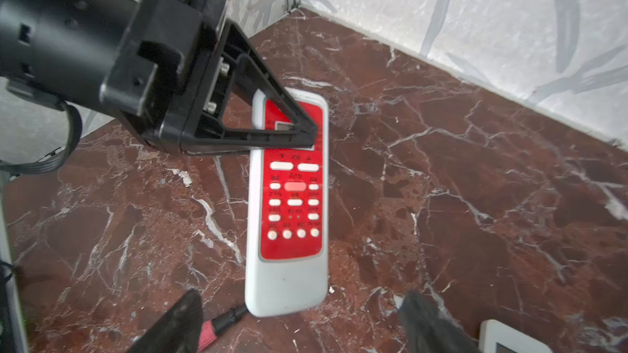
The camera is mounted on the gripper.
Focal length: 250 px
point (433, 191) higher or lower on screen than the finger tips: higher
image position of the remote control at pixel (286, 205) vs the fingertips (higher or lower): higher
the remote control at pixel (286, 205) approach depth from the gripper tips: 6.3 cm
